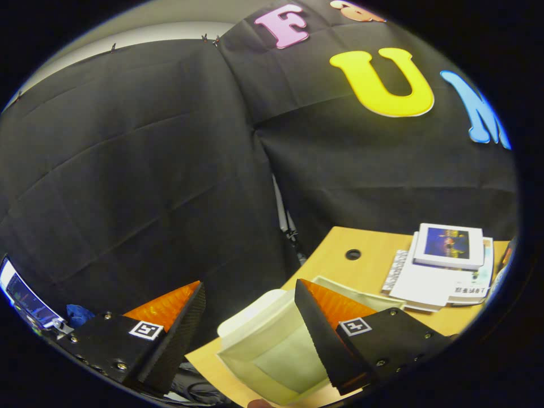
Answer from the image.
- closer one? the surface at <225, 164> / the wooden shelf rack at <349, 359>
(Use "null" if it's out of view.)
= null
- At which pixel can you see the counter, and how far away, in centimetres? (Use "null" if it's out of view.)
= <369, 272>, 47.7 cm
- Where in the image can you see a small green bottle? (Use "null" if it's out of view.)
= null
